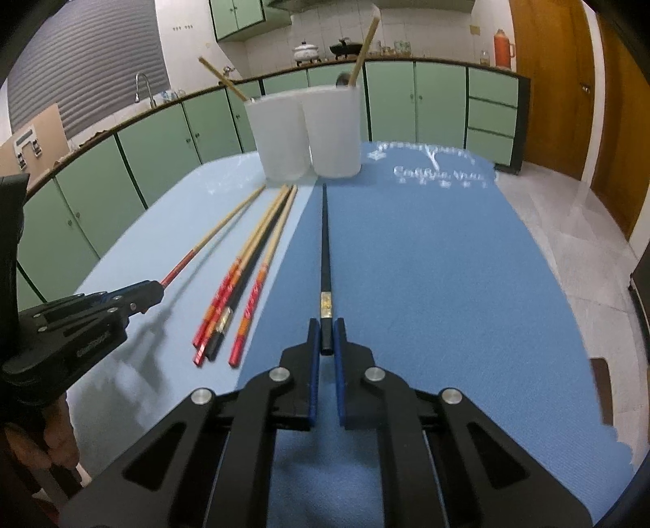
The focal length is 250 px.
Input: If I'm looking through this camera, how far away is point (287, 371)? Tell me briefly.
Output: Point (287, 371) is at a depth of 8.1 cm.
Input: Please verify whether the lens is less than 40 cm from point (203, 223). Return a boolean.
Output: true
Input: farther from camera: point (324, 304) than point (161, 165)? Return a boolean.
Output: false
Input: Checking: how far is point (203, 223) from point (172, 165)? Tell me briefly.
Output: Point (203, 223) and point (172, 165) sit about 140.8 cm from each other.
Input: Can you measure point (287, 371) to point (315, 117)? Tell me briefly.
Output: The distance of point (287, 371) from point (315, 117) is about 28.9 cm.
